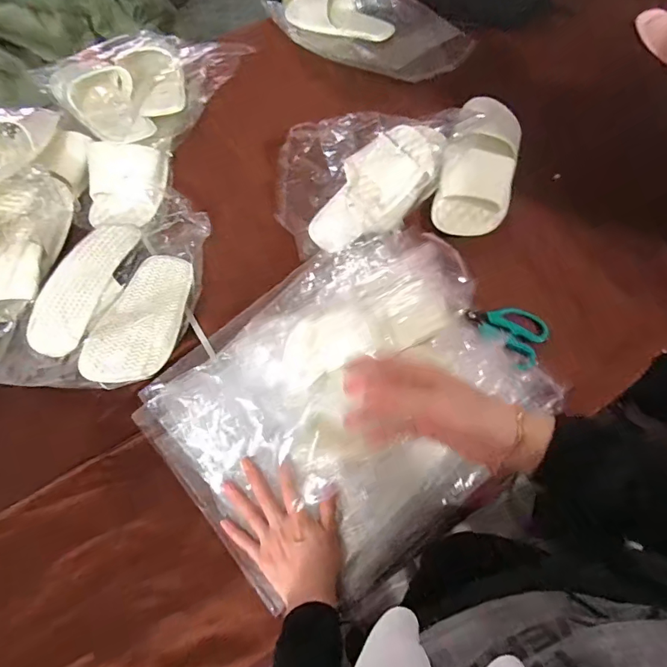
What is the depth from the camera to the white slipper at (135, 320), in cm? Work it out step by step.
Edge pixels: (191, 263), (100, 383)
Physical size across the line of sight ≈ 20.6 cm
Size in pixels = √((191 - 100)² + (383 - 263)²) = 151 px
Focal length ≈ 450 px
Depth = focal length × physical size / size in pixels = 450 × 20.6 / 151 = 61.4 cm
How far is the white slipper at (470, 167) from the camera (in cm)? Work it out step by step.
Edge pixels: (494, 98), (462, 237)
Physical size across the line of sight ≈ 22.9 cm
Size in pixels = √((494 - 462)² + (237 - 98)²) = 143 px
Depth = focal length × physical size / size in pixels = 450 × 22.9 / 143 = 72.1 cm
